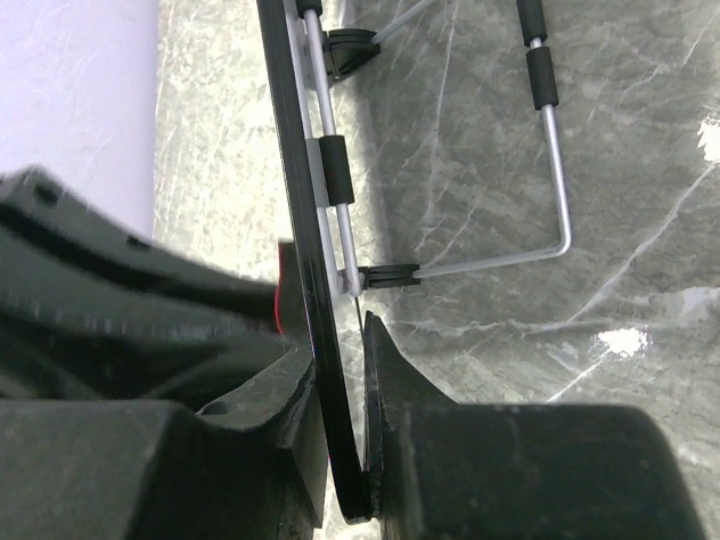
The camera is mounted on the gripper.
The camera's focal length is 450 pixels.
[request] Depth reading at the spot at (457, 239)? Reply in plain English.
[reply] The camera is 255 mm from the spot at (457, 239).
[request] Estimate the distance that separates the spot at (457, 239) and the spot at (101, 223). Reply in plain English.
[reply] Close to 176 mm.
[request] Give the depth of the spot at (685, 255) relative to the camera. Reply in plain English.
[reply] It's about 168 mm away.
